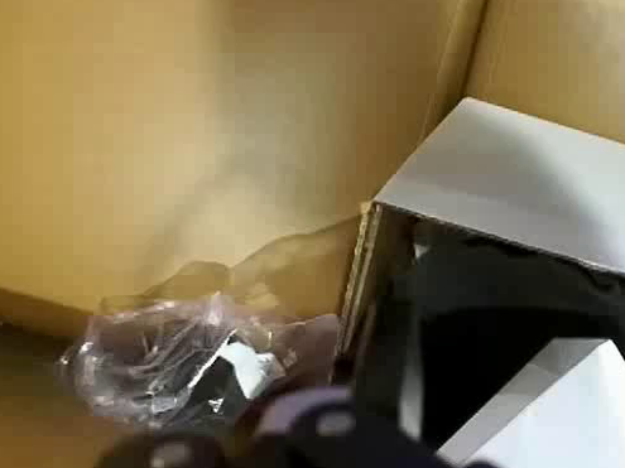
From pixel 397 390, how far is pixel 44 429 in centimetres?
72.7

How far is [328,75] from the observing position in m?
0.775

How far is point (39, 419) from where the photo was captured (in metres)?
0.816

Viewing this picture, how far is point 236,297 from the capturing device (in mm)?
801

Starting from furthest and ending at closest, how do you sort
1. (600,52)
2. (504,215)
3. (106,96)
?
(106,96) > (600,52) > (504,215)

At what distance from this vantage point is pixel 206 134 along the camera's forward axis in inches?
31.70

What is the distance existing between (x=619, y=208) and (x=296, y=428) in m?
0.500

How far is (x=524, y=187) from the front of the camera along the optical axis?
577mm

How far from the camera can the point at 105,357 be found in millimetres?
828

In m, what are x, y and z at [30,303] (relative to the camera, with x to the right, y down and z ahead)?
(-0.240, 0.062, 0.883)

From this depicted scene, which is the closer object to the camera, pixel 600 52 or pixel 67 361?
pixel 600 52

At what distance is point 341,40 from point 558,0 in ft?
0.586

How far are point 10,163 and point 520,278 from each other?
478 millimetres

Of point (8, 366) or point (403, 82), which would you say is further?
point (8, 366)

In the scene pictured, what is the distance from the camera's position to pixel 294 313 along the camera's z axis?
803 mm

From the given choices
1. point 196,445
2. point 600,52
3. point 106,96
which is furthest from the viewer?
point 106,96

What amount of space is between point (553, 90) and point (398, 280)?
25.7 cm

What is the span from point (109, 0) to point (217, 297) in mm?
254

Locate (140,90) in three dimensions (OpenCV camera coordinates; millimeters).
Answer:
(-136, -118, 808)

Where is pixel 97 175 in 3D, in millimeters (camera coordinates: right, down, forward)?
(-175, -49, 835)

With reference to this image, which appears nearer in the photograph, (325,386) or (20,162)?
(325,386)

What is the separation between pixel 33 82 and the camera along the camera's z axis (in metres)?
0.827

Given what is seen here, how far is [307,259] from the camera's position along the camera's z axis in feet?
2.679
